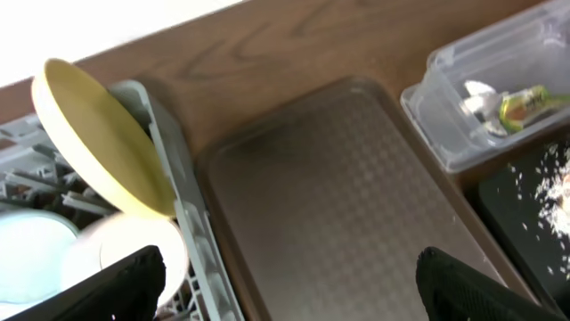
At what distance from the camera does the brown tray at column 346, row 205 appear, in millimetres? I'd estimate 388 millimetres.
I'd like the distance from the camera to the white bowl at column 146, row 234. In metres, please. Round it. I'd say 0.29 metres.
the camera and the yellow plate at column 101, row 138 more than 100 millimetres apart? Yes.
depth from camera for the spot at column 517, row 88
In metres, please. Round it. Its depth is about 0.44 metres.
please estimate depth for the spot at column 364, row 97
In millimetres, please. Somewhere near 442 millimetres.
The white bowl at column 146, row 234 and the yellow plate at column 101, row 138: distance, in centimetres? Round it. It comes to 11 centimetres.
